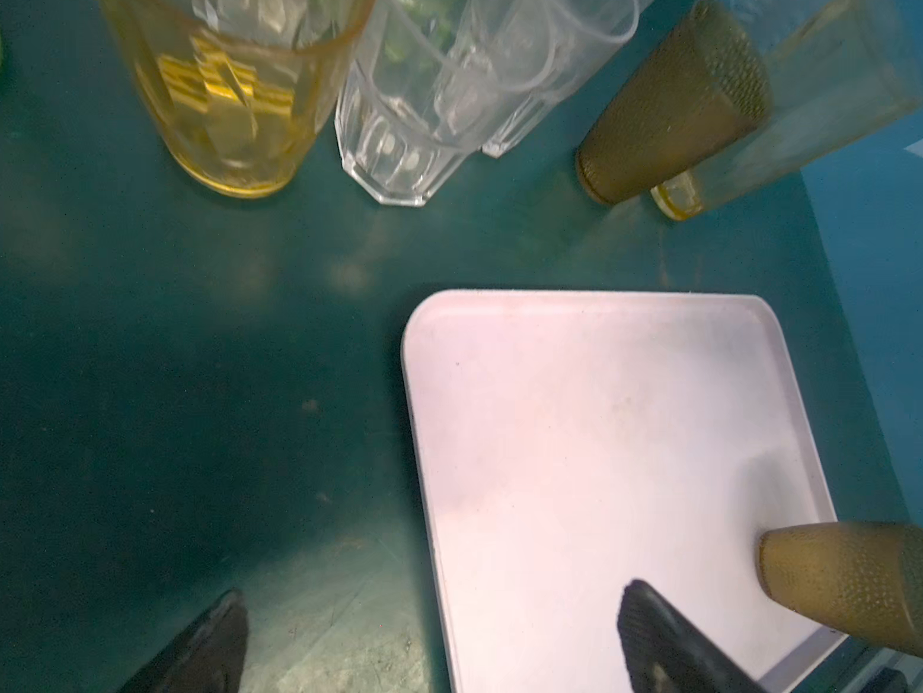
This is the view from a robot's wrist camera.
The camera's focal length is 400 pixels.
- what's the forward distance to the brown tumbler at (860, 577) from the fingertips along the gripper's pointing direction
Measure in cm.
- 10.0 centimeters
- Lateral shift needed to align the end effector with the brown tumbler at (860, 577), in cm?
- right: 26.5 centimeters
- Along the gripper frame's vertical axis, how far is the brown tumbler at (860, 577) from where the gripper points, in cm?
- down: 13.3 centimeters
